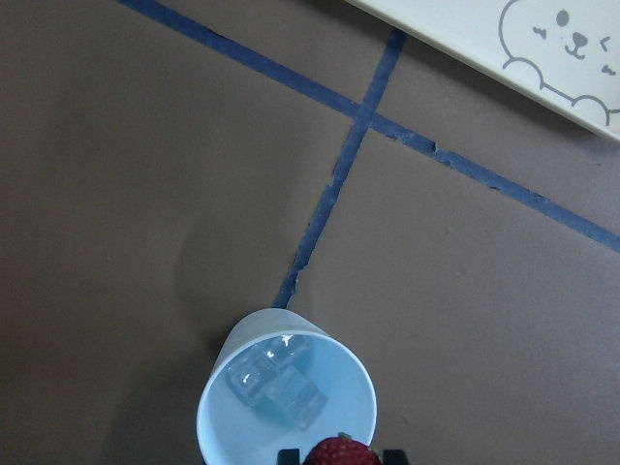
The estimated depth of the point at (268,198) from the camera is 26.5 cm.
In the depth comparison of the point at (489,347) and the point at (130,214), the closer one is the point at (130,214).
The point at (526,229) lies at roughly 29.4 cm from the camera.
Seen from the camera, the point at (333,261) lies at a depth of 27.4 cm.
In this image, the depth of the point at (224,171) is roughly 26.0 cm.
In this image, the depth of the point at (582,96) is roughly 29.3 cm.
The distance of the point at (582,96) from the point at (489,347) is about 17.5 cm.
